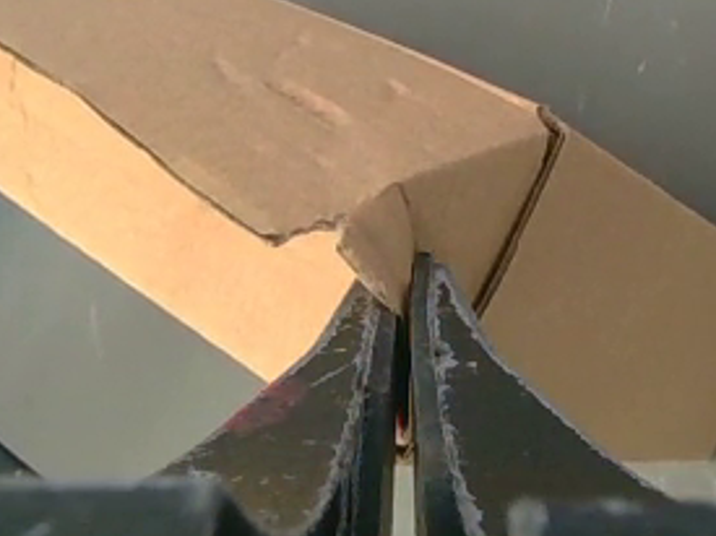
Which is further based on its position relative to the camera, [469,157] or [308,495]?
[469,157]

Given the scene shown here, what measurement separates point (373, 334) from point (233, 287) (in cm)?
7.7

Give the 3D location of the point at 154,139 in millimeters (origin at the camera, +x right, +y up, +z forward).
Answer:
(-26, 17, 133)

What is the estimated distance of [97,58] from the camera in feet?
0.509

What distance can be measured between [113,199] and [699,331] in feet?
0.477

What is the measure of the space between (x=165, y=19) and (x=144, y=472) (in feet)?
0.990

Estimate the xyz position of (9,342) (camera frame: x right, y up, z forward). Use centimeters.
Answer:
(-16.6, -3.4, 50.7)

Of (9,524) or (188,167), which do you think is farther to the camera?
(188,167)

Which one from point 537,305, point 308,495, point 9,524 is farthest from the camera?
point 537,305

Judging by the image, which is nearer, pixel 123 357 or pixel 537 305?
pixel 537 305

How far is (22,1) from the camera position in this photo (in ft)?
0.565

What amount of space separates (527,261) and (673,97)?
18.9 centimetres

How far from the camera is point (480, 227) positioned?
15.4 cm

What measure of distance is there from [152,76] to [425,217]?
1.85 inches

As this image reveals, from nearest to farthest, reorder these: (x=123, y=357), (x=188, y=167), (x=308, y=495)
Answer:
(x=308, y=495) → (x=188, y=167) → (x=123, y=357)

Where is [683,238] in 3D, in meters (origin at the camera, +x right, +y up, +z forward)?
(0.072, 0.007, 0.222)

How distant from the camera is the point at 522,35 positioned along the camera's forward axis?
36.9 centimetres

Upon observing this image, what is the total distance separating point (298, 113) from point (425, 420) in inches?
2.67

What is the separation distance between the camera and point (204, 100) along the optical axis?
14.8cm

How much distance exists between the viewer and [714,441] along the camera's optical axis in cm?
30.6

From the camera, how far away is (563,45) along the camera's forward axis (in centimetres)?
35.8

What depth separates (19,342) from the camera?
0.502 m

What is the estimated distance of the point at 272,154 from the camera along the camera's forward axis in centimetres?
13.6
